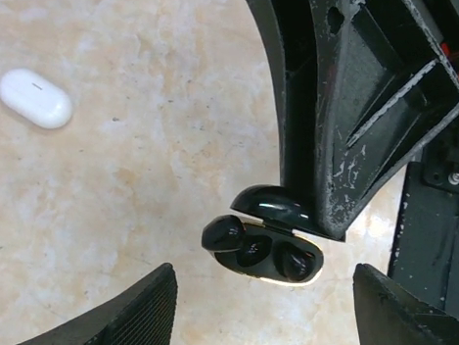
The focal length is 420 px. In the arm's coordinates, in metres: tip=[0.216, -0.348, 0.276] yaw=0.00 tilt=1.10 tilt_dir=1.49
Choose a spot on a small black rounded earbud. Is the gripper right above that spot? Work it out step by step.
Small black rounded earbud: pixel (222, 237)
Going straight down, the gripper lands at: (253, 282)
Error right in the image ≈ -0.015 m
Error up in the image ≈ 0.016 m
Image right, in the arm's axes = (cos(yaw), sin(yaw)) = (cos(0.00), sin(0.00)) = (1.000, 0.000)
Image up, in the arm's axes = (-sin(yaw), cos(yaw)) = (0.000, 1.000)
Move = error right × image right + error up × image up = -0.015 × (1.000, 0.000) + 0.016 × (0.000, 1.000) = (-0.015, 0.016) m
Target = tip + move = (0.216, -0.348) + (-0.015, 0.016) = (0.201, -0.332) m
Length of the move = √((-0.015)² + 0.016²) = 0.022 m
Lined up (within 0.02 m)? 0.022 ≥ 0.02, so no
